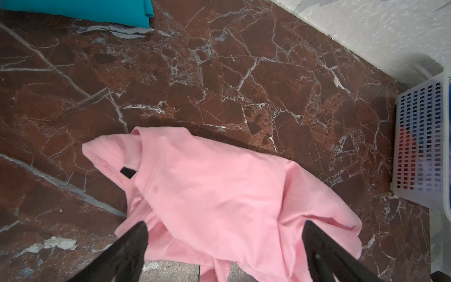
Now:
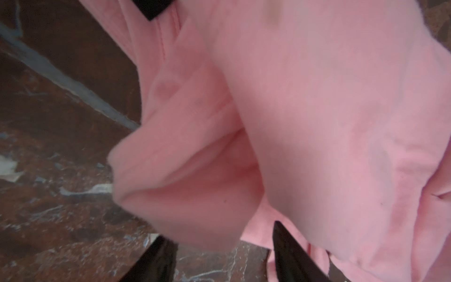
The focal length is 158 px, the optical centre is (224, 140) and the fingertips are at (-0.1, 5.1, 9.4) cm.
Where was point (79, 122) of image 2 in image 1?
[102, 218]
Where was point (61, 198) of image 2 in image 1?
[91, 254]
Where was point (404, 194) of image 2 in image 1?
[266, 227]
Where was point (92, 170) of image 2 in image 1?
[106, 238]
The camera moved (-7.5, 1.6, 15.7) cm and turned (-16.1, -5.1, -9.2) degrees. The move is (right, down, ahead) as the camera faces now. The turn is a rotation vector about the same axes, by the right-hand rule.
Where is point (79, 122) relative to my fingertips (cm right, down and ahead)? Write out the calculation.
Same point in image 1: (102, 218)
Lens distortion: small
With the camera's turn undone = (102, 218) rotated by (16.1, 5.1, 9.2) degrees = (125, 149)
Parallax in x = 125 - 79 = 46 px
Pixels from centre = 125 - 224 = -99 px
Depth = (focal length * move right - pixels from centre * move ahead) / parallax = (158 * (-7.5) - (-99) * 15.7) / 46 = (-1185 - (-1554.3)) / 46 = 369.3 / 46 = 8.0 cm
Right of the camera = (x - centre x) * depth / focal length = (79 - 224) * 8.0 / 158 = -7.3 cm
Down from the camera = (y - centre y) * depth / focal length = (122 - 140) * 8.0 / 158 = -0.9 cm
Offset = (right, down, depth) - fingertips = (-7.3, -0.9, 8.0) - (-0.1, 5.1, 9.4) = (-7.2, -6.0, -1.4) cm
Would the fingertips close on that exact spot? no
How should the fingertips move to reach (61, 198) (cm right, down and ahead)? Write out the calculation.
Same point in image 1: (91, 254)
Lens distortion: small
With the camera's turn undone = (91, 254) rotated by (16.1, 5.1, 9.2) degrees = (117, 175)
Parallax in x = 117 - 61 = 56 px
Pixels from centre = 117 - 224 = -107 px
Depth = (focal length * move right - pixels from centre * move ahead) / parallax = (158 * (-7.5) - (-107) * 15.7) / 56 = (-1185 - (-1679.9)) / 56 = 494.9 / 56 = 8.8 cm
Right of the camera ≈ -9.1 cm
Down from the camera ≈ 3.1 cm
Offset = (right, down, depth) - fingertips = (-9.1, 3.1, 8.8) - (-0.1, 5.1, 9.4) = (-9.0, -2.0, -0.6) cm
Would the fingertips close on that exact spot? no
